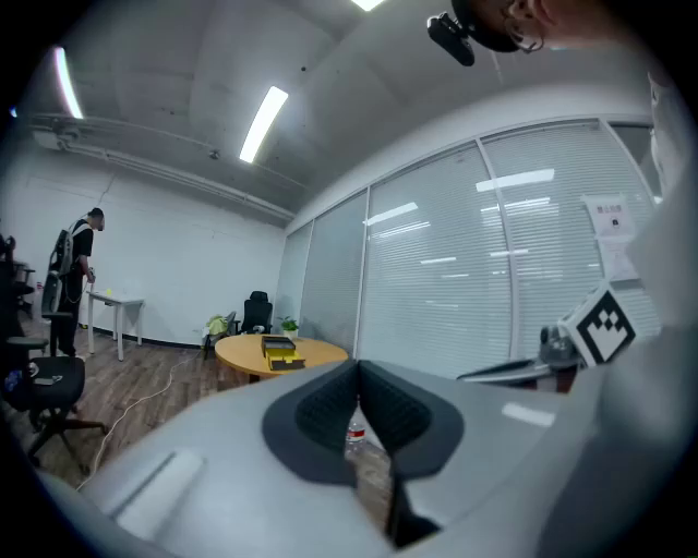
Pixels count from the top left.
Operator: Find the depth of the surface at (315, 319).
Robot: approximately 1.90 metres
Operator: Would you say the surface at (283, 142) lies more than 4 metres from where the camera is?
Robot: no
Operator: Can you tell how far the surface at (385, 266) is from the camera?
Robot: approximately 1.33 metres
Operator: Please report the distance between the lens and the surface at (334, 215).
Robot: approximately 2.07 metres
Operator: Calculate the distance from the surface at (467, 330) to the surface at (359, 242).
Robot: approximately 1.19 metres
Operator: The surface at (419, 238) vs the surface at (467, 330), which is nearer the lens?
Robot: the surface at (467, 330)
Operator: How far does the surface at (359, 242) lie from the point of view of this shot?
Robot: approximately 1.61 metres
